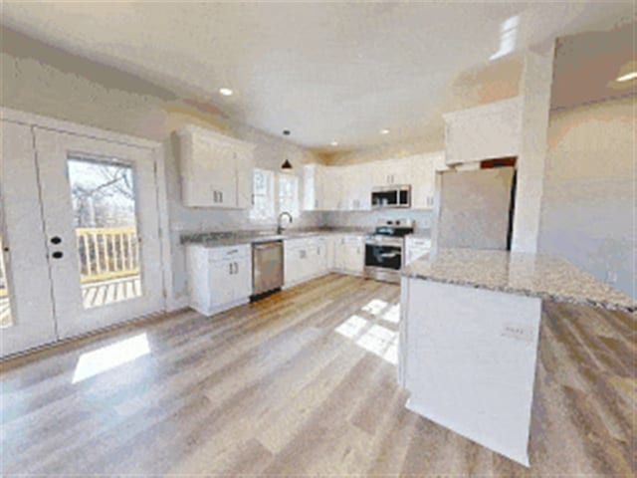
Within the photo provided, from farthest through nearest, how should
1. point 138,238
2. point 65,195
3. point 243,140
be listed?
point 243,140 → point 138,238 → point 65,195

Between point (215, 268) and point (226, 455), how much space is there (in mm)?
2080

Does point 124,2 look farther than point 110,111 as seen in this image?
No

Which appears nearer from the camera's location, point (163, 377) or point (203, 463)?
point (203, 463)

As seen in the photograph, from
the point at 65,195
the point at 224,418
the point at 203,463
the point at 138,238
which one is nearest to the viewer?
the point at 203,463

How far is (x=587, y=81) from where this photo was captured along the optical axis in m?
2.75

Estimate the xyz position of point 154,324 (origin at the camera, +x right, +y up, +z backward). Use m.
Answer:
(-1.88, -0.98, -2.81)

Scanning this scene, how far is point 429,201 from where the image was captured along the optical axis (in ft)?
13.8

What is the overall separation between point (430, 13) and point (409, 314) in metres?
2.11

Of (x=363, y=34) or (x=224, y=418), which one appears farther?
(x=363, y=34)

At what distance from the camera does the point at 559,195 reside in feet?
12.1

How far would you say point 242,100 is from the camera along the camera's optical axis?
123 inches

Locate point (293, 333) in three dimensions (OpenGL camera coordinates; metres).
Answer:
(-0.27, -1.02, -2.65)

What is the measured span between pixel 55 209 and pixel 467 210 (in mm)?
3875

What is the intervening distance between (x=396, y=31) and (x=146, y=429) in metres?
3.26

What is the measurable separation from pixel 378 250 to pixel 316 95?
9.02 feet

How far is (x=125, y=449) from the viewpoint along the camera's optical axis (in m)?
1.34

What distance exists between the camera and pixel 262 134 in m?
4.30

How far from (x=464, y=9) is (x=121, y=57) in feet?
9.72

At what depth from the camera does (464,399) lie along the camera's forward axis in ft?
4.65

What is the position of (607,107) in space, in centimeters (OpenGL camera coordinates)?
(397, 181, -336)

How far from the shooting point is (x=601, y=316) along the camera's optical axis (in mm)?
3055

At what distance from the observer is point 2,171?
6.72 feet
